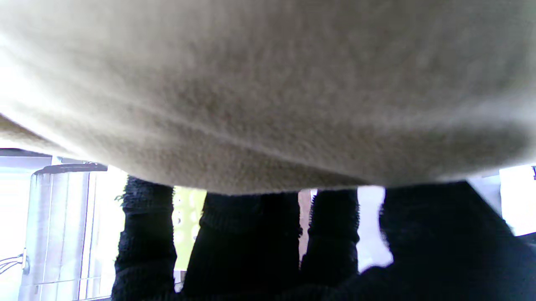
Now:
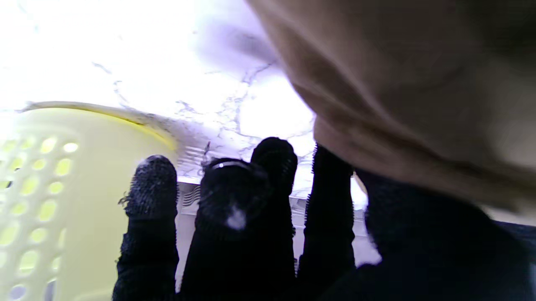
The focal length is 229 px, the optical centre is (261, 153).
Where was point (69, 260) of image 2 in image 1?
[200, 213]
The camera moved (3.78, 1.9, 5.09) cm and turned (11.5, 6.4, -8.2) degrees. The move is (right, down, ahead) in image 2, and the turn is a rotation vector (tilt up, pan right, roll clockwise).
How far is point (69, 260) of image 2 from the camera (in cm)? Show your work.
In image 1: (200, 213)
Lens distortion: small
Without the rotation = (200, 213) rotated by (-11.5, -6.4, 8.2) degrees = (153, 256)
Disparity in x = 153 - 69 = 84 px
Pixels from centre = 153 - 261 = -108 px
Depth = (focal length · move right - pixels from centre · move ahead) / disparity = (229 · 3.78 - (-108) · 5.09) / 84 = (865.62 - (-549.72)) / 84 = 1415.34 / 84 = 16.8 cm
